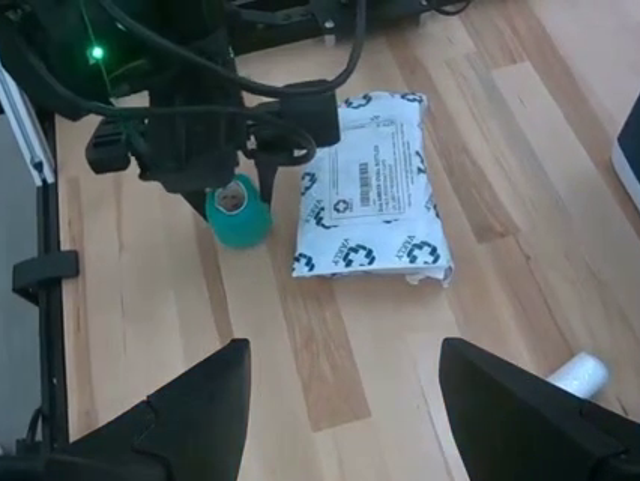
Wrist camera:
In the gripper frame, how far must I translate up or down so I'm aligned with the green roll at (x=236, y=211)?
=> Down by 3.5 cm.
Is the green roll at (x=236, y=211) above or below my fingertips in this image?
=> Above.
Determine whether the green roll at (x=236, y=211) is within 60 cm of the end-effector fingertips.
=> Yes.
